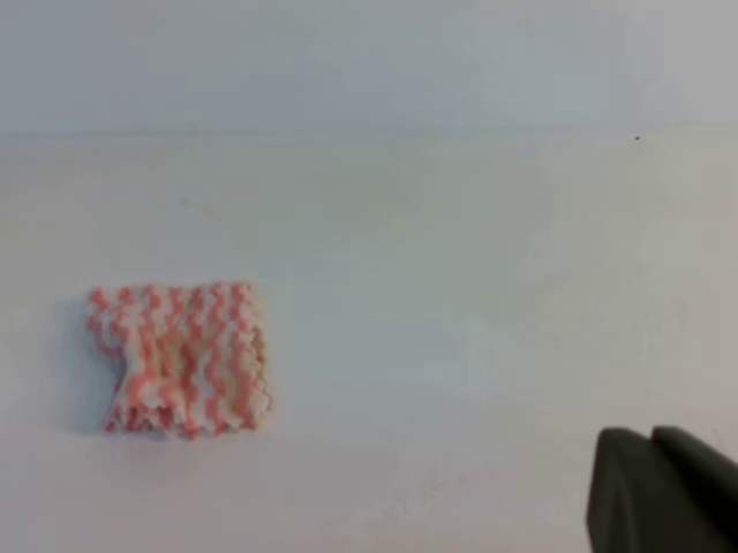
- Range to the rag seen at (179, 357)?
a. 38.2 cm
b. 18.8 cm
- a
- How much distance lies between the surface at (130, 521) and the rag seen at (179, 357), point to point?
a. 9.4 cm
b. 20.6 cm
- a
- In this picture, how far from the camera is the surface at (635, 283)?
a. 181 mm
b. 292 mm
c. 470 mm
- c
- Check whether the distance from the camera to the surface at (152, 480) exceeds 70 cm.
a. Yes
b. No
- b
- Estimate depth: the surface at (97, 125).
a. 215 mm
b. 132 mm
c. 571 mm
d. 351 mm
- c
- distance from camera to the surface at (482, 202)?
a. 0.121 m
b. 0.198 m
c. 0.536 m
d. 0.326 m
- c
